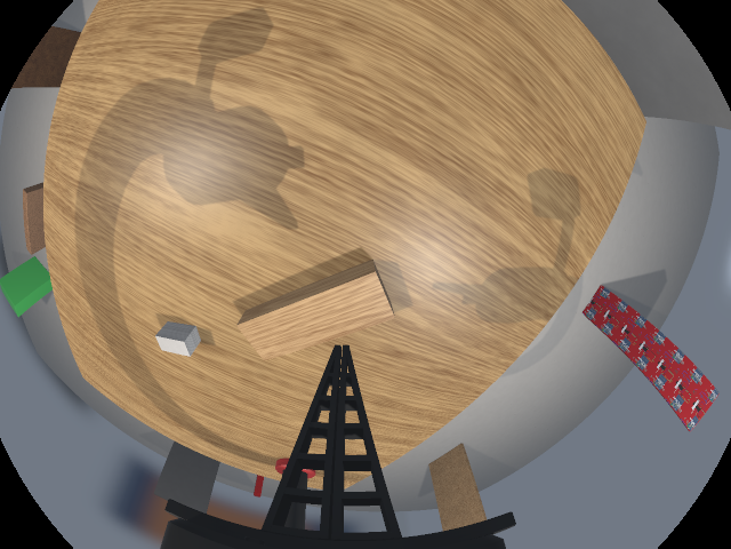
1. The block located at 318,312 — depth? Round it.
22 cm
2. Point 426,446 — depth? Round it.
183 cm
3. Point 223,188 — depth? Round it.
19 cm
